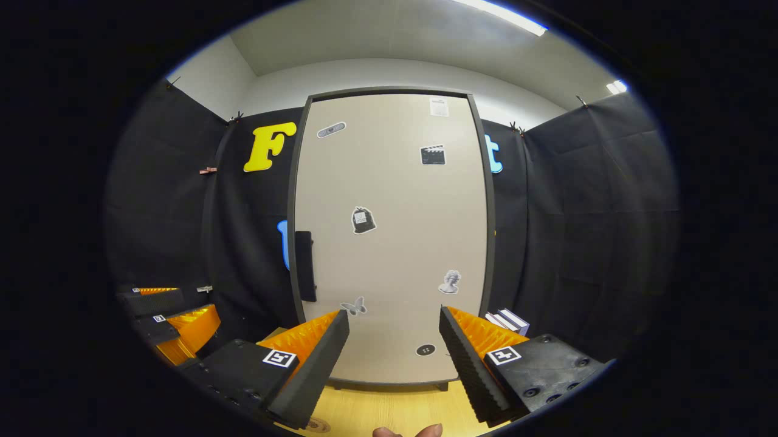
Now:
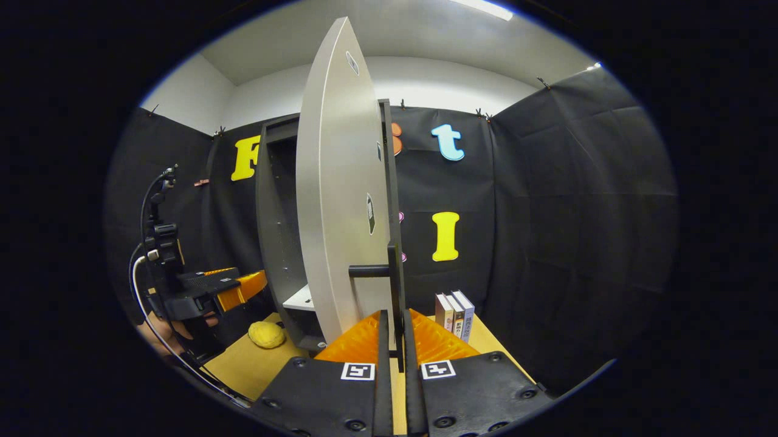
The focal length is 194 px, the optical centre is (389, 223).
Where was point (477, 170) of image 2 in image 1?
[512, 184]
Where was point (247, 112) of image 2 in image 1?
[269, 101]
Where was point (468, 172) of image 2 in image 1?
[504, 185]
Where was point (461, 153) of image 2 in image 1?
[499, 165]
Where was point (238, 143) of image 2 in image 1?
[257, 131]
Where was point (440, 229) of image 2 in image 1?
hidden
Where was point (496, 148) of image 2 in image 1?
[530, 163]
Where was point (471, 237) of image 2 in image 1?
[505, 253]
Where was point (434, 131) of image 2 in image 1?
hidden
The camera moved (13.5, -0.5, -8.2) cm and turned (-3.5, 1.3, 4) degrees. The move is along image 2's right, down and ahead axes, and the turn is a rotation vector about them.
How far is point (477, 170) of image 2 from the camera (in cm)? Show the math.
In image 1: (512, 184)
Lens distortion: too large to triangulate
Estimated depth ≈ 96.0 cm
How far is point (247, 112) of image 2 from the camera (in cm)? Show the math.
In image 1: (269, 101)
Lens distortion: too large to triangulate
Estimated depth ≈ 75.0 cm
